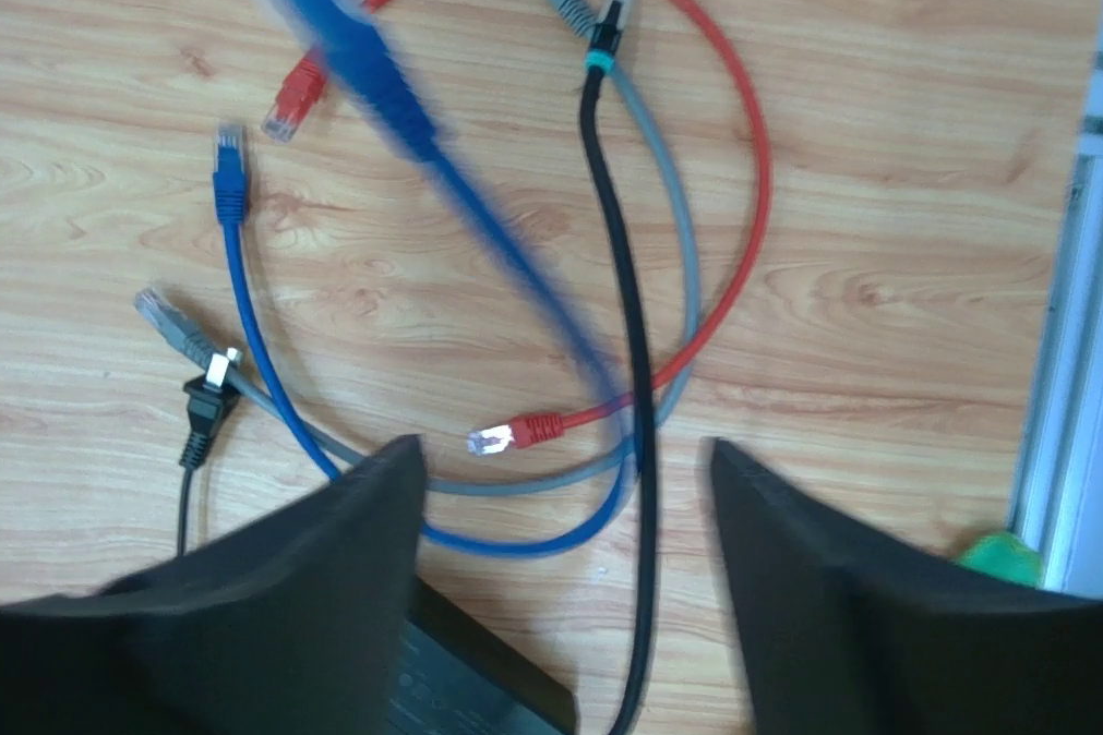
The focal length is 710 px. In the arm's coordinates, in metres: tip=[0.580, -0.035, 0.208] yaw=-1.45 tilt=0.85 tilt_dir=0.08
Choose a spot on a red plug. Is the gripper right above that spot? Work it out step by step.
Red plug: pixel (301, 89)
Spot straight below the gripper: (556, 392)
Offset right in the image ≈ -0.112 m
Offset up in the image ≈ 0.137 m
Image right, in the arm's axes = (cos(yaw), sin(yaw)) = (cos(-1.45), sin(-1.45)) = (0.121, -0.993)
Image up, in the arm's axes = (-sin(yaw), cos(yaw)) = (0.993, 0.121)
Move = offset right × image right + offset up × image up = -0.112 × (0.121, -0.993) + 0.137 × (0.993, 0.121) = (0.122, 0.128) m
Target = tip + move = (0.580, -0.035) + (0.122, 0.128) = (0.702, 0.093) m
Distance to move = √(0.122² + 0.128²) = 0.177 m
Lined up (within 0.02 m)? 0.177 ≥ 0.02, so no
